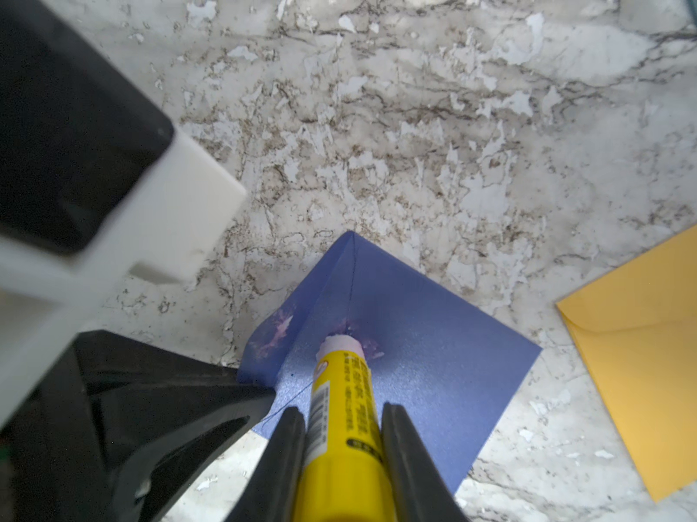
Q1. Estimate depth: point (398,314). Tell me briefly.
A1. Approximately 142 mm.

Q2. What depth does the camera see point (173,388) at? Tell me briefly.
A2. I'd say 95 mm.

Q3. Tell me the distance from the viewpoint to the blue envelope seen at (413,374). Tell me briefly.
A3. It's about 144 mm away.

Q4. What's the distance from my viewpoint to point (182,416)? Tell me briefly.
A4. Around 90 mm.

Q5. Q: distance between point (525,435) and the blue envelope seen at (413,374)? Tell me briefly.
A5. Straight line: 69 mm.

